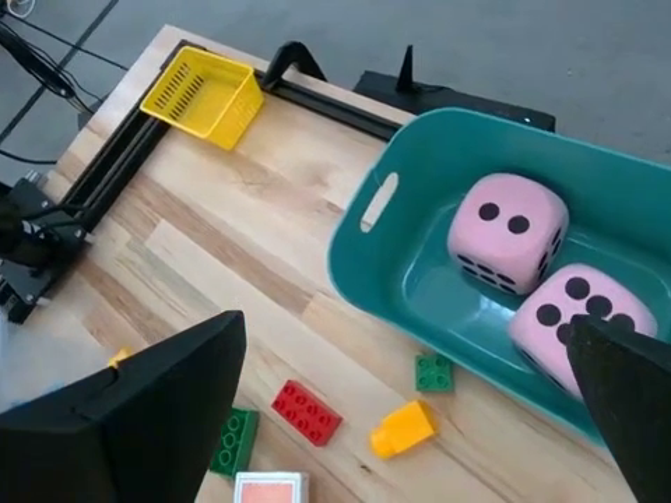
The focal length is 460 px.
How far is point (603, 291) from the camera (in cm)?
32.8
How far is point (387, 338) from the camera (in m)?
0.456
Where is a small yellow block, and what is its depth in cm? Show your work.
Position in the image: (408, 426)
Opposite edges: (372, 446), (430, 413)
Span in the image = sqrt((430 - 372)**2 + (446 - 413)**2) = 67 px
Actual span ~ 6.0 cm
Distance = focal length * actual span / span in the image = 460 * 6.0 / 67 = 41.2 cm
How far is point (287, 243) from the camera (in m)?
0.537
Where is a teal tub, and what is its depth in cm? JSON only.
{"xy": [668, 231], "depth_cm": 35.4}
